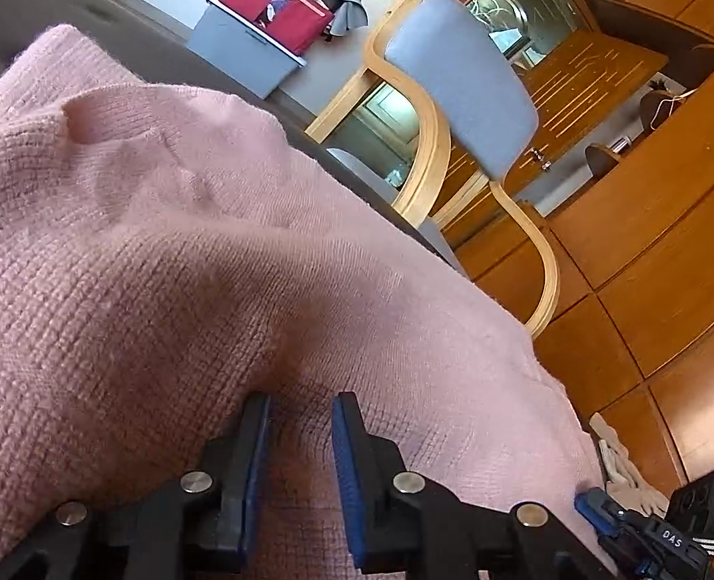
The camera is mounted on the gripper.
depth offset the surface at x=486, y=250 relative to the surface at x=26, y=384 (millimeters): 1787
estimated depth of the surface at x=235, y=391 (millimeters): 108
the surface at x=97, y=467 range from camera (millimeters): 67
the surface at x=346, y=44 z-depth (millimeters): 2038
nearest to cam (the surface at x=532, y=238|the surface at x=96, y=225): surface at x=96, y=225
